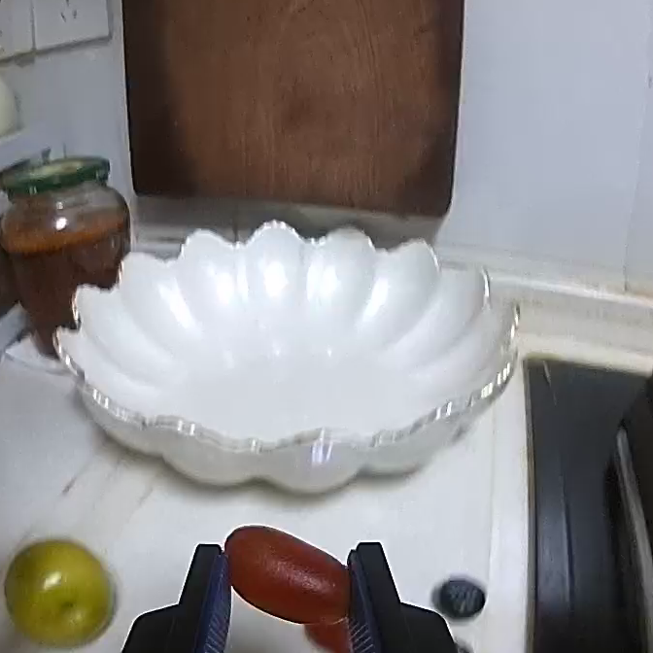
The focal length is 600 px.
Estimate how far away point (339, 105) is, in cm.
39.6
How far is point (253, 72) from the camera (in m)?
0.400
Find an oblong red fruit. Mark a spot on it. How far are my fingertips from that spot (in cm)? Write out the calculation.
Where the fingertips would meet: pixel (292, 564), depth ~ 12.9 cm
Oblong red fruit: pixel (281, 574), depth ~ 11.5 cm
Ahead = object depth - fingertip depth = 11.5 - 12.9 = -1.4 cm
Right of the fingertips ~ -0.2 cm
Down from the fingertips ~ -0.2 cm
Distance = sqrt(ahead**2 + right**2 + down**2) = sqrt((-1.4)**2 + (-0.2)**2 + (-0.2)**2) = 1.4 cm
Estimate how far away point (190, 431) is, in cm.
25.2
